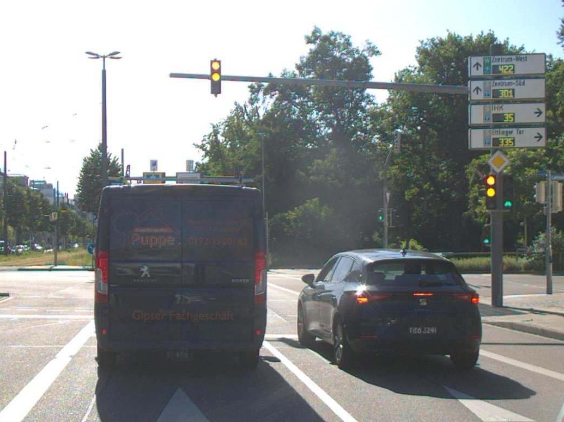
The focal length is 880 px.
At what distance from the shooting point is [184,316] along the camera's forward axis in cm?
1006

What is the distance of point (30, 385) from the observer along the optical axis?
9.13 meters

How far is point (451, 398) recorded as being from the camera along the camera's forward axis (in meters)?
8.99

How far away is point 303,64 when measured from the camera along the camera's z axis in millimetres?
74658

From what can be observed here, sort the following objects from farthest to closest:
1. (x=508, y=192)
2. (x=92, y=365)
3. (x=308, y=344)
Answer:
1. (x=508, y=192)
2. (x=308, y=344)
3. (x=92, y=365)

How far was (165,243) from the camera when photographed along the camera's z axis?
1014 cm

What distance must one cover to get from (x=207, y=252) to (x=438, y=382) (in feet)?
9.63

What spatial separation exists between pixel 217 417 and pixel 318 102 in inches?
2677

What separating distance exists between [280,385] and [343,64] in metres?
67.2

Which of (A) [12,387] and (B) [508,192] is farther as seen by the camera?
(B) [508,192]

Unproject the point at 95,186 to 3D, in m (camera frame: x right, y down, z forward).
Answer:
(-12.28, -1.55, 57.35)

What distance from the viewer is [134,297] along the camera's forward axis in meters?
10.1

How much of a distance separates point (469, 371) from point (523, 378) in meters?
0.72

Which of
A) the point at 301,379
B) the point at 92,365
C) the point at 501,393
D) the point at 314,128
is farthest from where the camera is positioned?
the point at 314,128

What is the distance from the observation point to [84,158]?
193ft

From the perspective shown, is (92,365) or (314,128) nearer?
(92,365)

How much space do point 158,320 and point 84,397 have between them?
1.64 m

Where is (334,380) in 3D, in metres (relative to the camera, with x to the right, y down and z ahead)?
(0.59, 1.82, 9.88)

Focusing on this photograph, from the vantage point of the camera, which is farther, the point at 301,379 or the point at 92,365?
the point at 92,365

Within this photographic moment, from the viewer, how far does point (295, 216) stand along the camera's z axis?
59.0 metres

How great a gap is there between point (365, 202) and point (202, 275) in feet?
195

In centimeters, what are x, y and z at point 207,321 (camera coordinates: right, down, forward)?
(-86, 121, 1006)

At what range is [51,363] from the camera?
10852 mm
